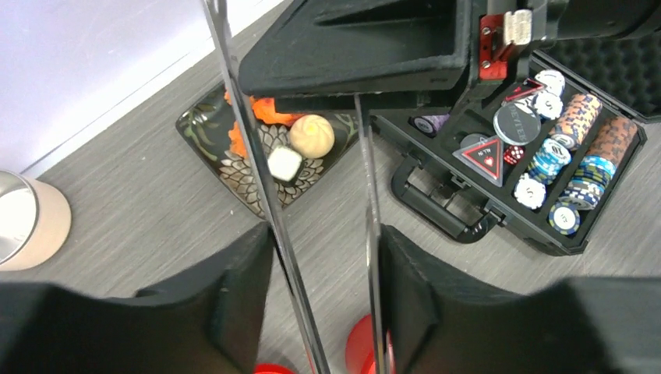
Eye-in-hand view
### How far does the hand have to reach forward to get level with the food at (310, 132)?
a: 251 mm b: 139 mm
a: 251 mm

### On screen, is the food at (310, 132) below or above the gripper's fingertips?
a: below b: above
b: above

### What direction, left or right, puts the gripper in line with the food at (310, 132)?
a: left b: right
a: left

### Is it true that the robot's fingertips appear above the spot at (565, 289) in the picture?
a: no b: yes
b: yes

